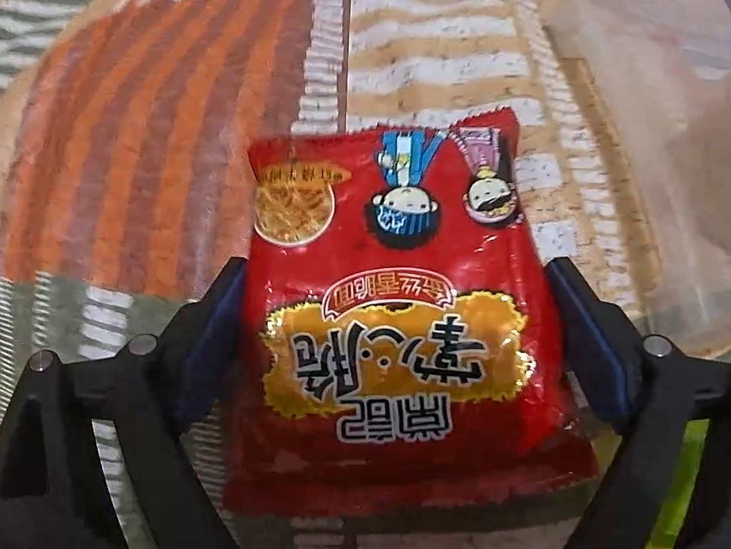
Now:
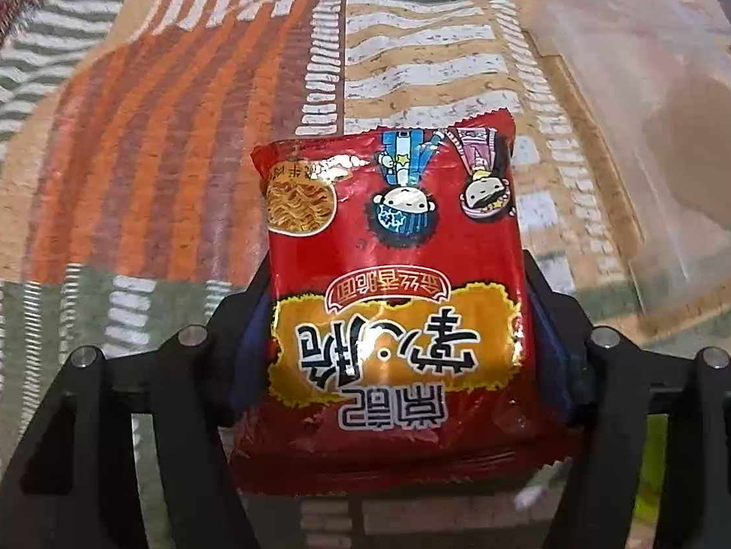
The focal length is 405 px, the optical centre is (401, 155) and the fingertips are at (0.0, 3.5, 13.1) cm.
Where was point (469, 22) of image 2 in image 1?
[487, 14]
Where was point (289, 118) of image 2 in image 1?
[284, 111]
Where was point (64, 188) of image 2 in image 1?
[38, 175]
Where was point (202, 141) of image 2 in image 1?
[187, 133]
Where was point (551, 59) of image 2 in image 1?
[573, 62]
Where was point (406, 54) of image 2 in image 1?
[417, 45]
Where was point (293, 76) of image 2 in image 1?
[290, 62]
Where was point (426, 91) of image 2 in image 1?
[439, 91]
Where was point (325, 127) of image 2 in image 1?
[324, 124]
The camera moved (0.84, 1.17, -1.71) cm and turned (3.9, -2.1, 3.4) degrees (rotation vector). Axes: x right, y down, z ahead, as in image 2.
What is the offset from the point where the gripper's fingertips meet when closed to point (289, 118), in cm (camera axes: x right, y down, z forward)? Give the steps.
Same point in image 1: (284, 111)
Lens distortion: small
Without the rotation = (284, 111) rotated by (-3.9, 2.1, -3.4) degrees = (299, 145)
Parallax in y = 145 - 118 = 27 px
Pixels from centre = 145 - 155 = -10 px
Depth = (focal length * move down - pixels from centre * move ahead) / parallax = (405 * 1.17 - (-10) * (-1.71)) / 27 = (473.85 - 17.1) / 27 = 456.75 / 27 = 16.9 cm
Right of the camera = (x - centre x) * depth / focal length = (289 - 401) * 16.9 / 405 = -4.7 cm
Down from the camera = (y - centre y) * depth / focal length = (118 - 155) * 16.9 / 405 = -1.5 cm
Offset = (right, down, depth) - fingertips = (-4.7, -1.5, 16.9) - (0.0, 3.5, 13.1) = (-4.7, -5.0, 3.8) cm
Between the fingers? no
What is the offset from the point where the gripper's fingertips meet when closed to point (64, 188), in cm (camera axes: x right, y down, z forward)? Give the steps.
Same point in image 1: (38, 175)
Lens distortion: too large to triangulate
Depth by eye: about 15.2 cm
Right of the camera: about -17.2 cm
Down from the camera: about 1.7 cm
Offset = (right, down, depth) - fingertips = (-17.2, 1.7, 15.2) - (0.0, 3.5, 13.1) = (-17.2, -1.8, 2.1) cm
Between the fingers? no
